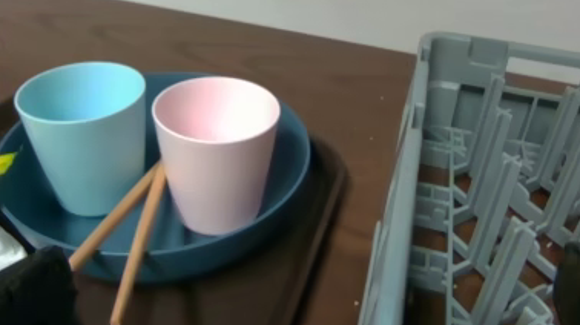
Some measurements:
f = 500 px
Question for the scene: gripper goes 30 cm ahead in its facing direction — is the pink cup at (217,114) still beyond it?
no

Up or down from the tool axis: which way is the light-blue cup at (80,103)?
down

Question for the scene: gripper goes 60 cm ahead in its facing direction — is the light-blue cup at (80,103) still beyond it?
no

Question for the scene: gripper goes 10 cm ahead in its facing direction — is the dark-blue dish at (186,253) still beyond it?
yes

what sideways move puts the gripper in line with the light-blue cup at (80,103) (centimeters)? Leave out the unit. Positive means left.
15.0

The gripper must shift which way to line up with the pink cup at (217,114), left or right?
left

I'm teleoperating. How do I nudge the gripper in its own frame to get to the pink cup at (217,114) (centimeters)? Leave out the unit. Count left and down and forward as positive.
(5.8, 7.0, 22.4)

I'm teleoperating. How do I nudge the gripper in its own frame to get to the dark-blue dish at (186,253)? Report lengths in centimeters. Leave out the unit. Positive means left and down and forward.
(6.3, 11.1, 13.7)

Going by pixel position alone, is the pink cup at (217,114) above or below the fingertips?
above

